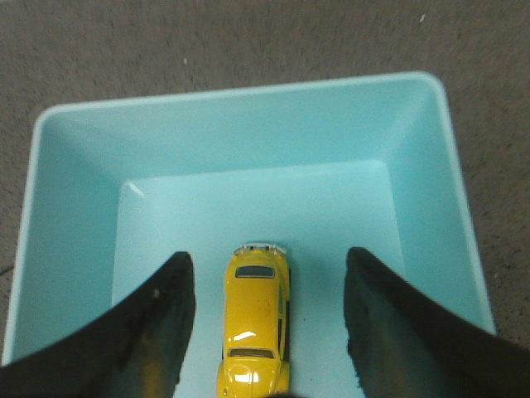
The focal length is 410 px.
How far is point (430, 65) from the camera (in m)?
0.35
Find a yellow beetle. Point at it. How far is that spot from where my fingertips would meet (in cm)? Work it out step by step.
Where the fingertips would meet: at (264, 298), depth ≈ 11.6 cm
Yellow beetle: at (254, 327), depth ≈ 24.8 cm
Ahead = object depth − fingertip depth = 24.8 − 11.6 = 13.2 cm
Right of the fingertips ≈ -0.6 cm
Down from the fingertips ≈ 5.5 cm
Distance = √(ahead² + right² + down²) = √(13.2² + (-0.6)² + 5.5²) = 14.3 cm
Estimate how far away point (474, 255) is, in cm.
20.9
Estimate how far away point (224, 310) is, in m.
0.29
